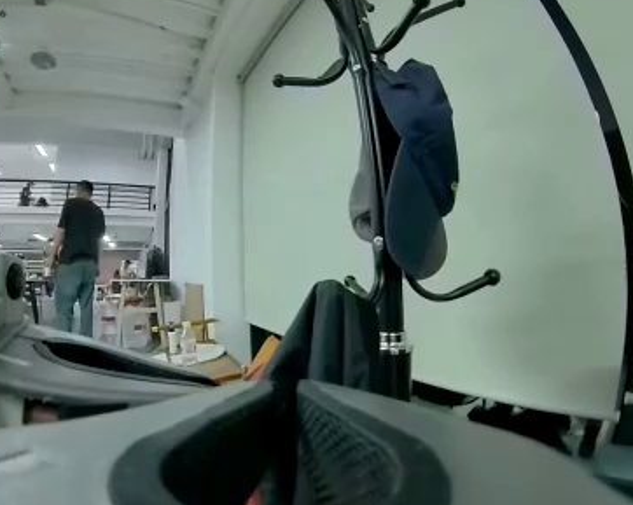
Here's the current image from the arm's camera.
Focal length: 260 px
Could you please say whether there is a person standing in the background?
Yes, there is.
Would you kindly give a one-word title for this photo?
Workspace
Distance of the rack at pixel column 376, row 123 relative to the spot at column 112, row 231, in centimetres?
845.0 centimeters
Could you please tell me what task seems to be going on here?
Handling items at a coat rack
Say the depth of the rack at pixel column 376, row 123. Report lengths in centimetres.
31.3 centimeters
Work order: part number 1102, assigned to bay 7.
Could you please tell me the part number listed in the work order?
Part number 1102
